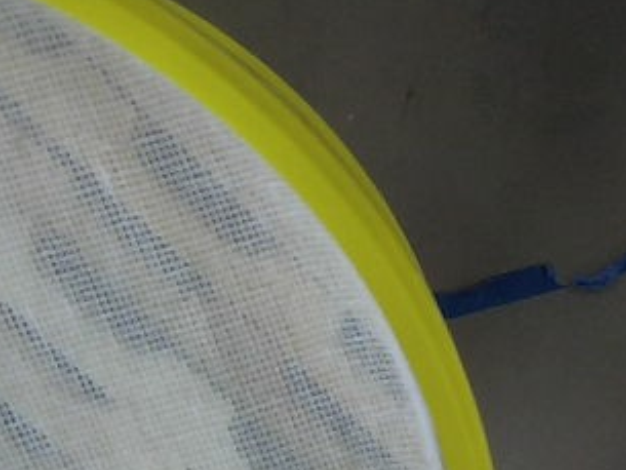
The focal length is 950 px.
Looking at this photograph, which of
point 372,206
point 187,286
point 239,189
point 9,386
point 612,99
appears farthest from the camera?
point 612,99

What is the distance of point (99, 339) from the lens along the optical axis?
0.21 meters

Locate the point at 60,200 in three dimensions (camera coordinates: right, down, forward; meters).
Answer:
(-0.052, -0.007, 0.203)

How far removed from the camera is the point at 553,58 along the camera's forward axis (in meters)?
0.27

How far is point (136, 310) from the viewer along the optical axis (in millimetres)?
209

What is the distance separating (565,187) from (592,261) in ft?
0.08

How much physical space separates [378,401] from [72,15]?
0.09 m

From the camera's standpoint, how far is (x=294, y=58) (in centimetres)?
27.7

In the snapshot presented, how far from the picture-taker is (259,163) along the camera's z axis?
17.0 centimetres

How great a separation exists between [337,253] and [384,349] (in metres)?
0.02

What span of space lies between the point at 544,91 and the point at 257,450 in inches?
5.48

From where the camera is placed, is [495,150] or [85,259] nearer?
[85,259]

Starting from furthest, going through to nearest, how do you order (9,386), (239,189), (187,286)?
(9,386) → (187,286) → (239,189)

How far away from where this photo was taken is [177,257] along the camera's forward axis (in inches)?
7.81

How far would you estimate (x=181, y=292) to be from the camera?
0.661 ft

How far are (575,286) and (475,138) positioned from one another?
5.7cm

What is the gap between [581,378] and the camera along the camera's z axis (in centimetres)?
29.8

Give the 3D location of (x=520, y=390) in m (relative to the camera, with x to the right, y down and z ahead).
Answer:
(0.066, 0.050, 0.300)

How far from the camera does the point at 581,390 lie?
29.9 cm

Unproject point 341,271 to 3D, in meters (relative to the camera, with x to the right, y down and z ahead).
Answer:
(0.005, 0.007, 0.173)

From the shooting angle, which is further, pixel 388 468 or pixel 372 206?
pixel 388 468

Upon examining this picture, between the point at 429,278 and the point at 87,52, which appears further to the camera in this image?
the point at 429,278

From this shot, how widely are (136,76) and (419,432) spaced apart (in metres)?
0.09
